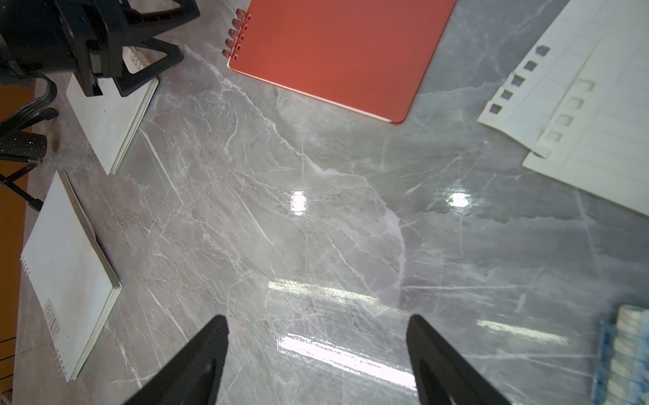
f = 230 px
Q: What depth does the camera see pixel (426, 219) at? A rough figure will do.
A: 0.16 meters
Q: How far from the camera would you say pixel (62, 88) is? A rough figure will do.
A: 0.43 meters
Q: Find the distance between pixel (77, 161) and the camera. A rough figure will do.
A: 0.38 meters
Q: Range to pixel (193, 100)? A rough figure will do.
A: 0.27 meters
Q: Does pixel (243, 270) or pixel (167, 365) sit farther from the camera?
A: pixel (243, 270)
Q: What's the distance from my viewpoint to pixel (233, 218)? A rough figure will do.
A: 0.23 meters
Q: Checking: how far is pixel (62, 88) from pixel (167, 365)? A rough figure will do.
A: 0.62 meters
